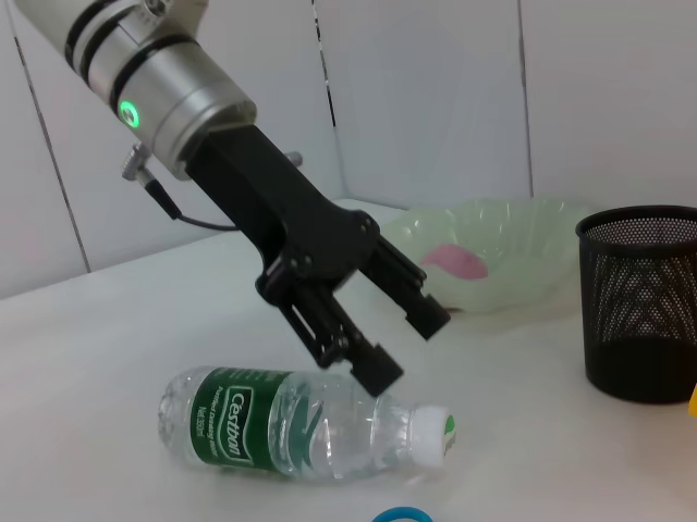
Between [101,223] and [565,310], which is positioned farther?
[101,223]

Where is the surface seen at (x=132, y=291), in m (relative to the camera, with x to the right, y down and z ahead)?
(-0.263, 0.035, 0.779)

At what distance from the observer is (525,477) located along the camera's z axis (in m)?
0.361

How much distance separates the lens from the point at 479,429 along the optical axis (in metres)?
0.410

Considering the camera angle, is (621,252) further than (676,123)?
No

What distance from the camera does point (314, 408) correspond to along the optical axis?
1.192 ft

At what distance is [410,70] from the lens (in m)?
0.832

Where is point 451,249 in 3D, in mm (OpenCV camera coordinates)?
(85, -12, 587)

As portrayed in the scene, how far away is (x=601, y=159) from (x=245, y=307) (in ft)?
1.239

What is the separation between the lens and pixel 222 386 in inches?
15.24

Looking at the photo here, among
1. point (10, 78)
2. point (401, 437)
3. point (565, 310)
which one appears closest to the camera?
point (401, 437)

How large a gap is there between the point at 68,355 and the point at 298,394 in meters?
0.351

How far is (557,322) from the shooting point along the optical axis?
533 millimetres

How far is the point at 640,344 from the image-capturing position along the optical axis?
1.302 ft

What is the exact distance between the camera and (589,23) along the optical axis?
59.8cm

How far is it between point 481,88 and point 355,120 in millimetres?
276

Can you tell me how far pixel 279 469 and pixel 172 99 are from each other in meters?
0.207

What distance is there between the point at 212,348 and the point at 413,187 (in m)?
0.418

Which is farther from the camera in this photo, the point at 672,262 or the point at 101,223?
the point at 101,223

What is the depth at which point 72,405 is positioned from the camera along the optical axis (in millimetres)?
529

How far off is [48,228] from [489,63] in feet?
1.943

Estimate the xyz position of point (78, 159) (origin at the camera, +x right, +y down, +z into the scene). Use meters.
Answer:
(-0.361, -0.135, 0.868)

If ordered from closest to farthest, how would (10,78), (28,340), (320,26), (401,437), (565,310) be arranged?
1. (401,437)
2. (565,310)
3. (28,340)
4. (10,78)
5. (320,26)
